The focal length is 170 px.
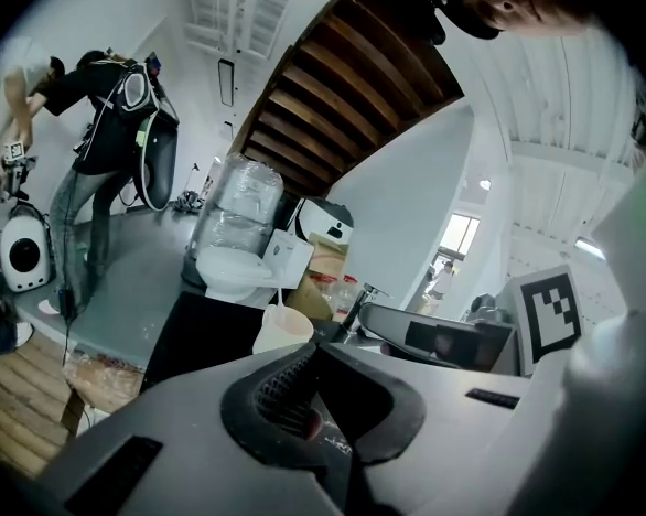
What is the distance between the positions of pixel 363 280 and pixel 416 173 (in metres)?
1.08

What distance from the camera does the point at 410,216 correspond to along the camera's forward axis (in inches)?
50.37

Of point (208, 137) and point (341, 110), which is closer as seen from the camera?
point (341, 110)

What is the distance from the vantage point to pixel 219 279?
829 mm

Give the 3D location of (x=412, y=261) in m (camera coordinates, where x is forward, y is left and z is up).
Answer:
(1.180, -0.677, -0.026)

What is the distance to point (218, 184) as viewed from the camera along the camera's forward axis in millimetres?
1069

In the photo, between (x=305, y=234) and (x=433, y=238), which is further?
(x=305, y=234)

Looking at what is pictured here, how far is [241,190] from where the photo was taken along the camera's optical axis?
111.2cm

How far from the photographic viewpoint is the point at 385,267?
4.406 ft

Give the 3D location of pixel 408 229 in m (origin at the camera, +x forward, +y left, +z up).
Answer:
(1.268, -0.690, 0.229)

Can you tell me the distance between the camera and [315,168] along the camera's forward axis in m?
2.12

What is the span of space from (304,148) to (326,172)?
50.4cm

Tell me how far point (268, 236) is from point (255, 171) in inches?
21.03

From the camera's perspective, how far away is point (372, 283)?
1398 mm

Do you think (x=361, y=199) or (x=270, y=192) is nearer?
(x=270, y=192)

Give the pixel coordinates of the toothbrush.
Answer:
(280, 300)

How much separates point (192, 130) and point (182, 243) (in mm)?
2439

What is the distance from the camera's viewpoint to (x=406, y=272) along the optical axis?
1.20 meters
